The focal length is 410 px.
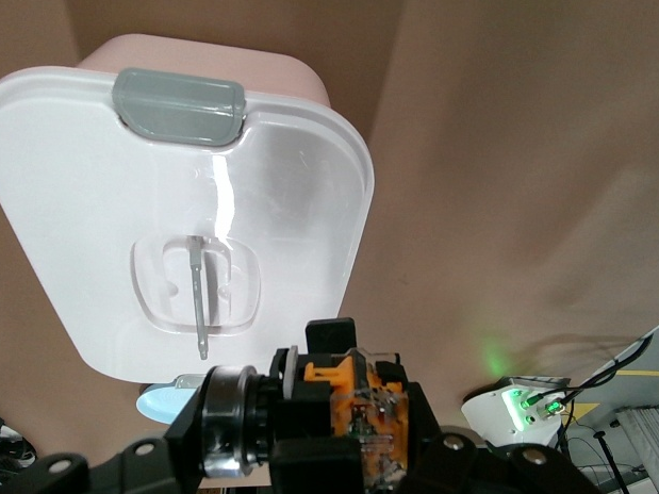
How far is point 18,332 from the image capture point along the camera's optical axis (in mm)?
619

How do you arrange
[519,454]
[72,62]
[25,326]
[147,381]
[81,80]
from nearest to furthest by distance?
[519,454] < [81,80] < [72,62] < [147,381] < [25,326]

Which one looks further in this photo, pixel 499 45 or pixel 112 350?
pixel 112 350

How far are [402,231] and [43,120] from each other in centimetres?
38.3

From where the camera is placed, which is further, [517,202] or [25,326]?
[25,326]

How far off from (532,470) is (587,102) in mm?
415

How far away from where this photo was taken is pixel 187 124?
22.2 centimetres

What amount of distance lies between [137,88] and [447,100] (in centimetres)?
28.2

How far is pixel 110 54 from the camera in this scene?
0.276 m

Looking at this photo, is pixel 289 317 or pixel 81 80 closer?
pixel 81 80

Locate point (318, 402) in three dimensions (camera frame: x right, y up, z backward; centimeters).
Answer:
(-0.3, -4.6, -12.1)

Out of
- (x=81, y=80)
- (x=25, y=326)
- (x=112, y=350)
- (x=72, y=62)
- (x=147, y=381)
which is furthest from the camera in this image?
(x=25, y=326)

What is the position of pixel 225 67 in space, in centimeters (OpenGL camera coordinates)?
(-7.2, 12.4, -28.5)

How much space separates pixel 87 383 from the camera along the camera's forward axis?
74.7 centimetres

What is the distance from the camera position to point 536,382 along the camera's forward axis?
32.89 inches

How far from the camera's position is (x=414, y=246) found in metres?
0.531

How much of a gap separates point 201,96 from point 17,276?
0.471 m

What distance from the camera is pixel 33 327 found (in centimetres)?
61.2

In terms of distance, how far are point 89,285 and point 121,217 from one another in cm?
8.4

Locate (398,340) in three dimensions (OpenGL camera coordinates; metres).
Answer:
(0.117, -0.158, -0.696)

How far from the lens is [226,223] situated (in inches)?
10.99

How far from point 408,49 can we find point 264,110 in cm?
18.9

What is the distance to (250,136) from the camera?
0.760ft
